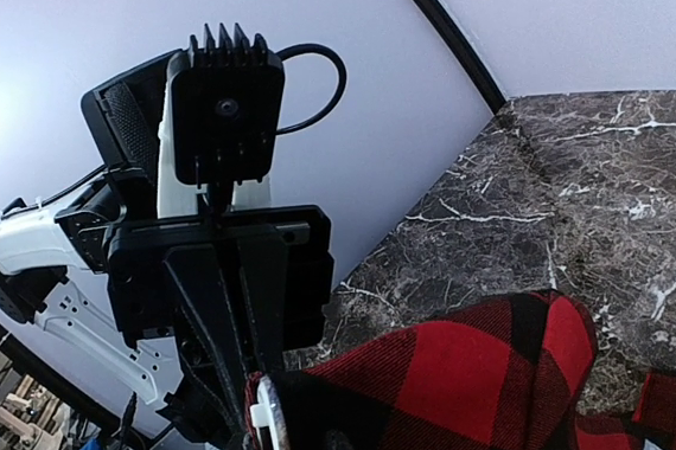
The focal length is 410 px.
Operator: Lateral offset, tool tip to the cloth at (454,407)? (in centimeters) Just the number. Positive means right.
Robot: 4.7
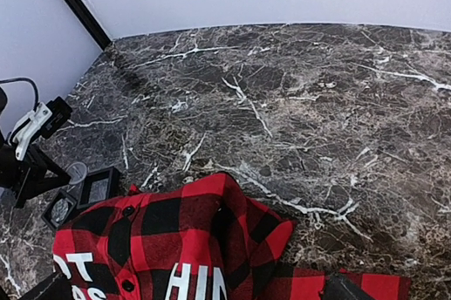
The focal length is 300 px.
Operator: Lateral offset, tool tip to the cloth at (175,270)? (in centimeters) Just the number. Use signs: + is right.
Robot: -1.9
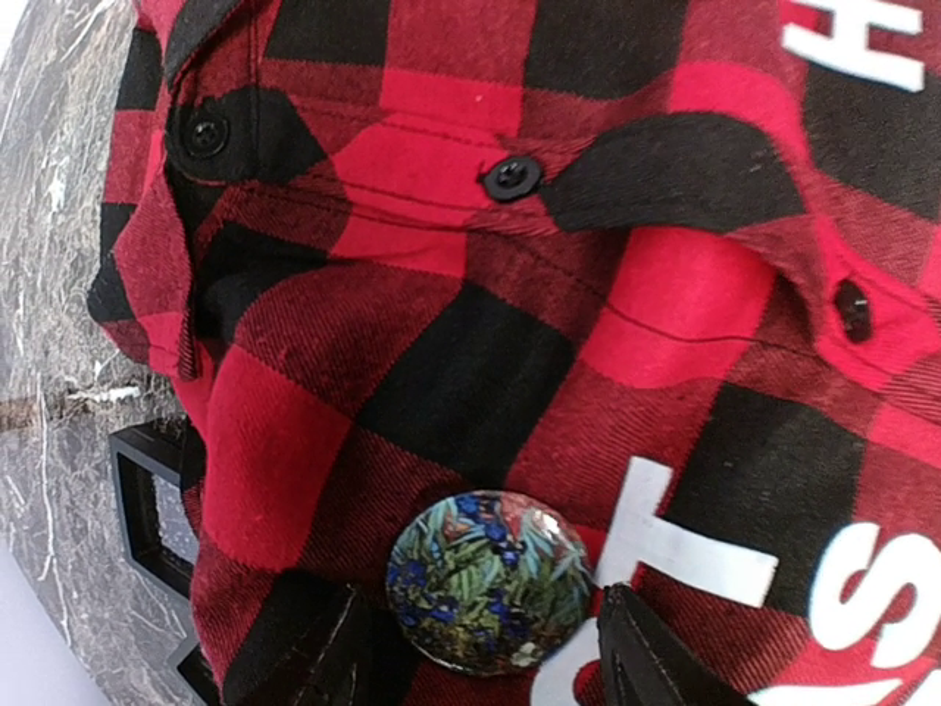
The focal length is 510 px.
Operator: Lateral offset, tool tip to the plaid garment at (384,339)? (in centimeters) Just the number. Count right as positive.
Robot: -1.9
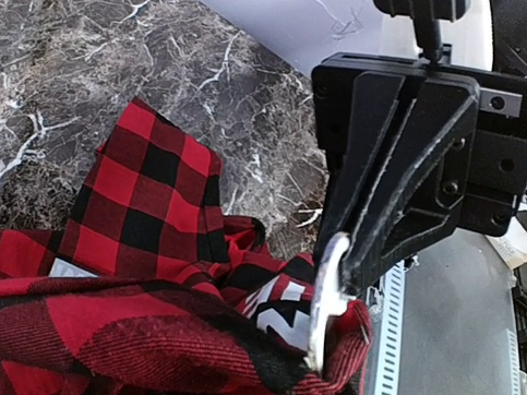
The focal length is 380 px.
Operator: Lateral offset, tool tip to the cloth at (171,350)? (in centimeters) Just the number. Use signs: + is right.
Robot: -4.0
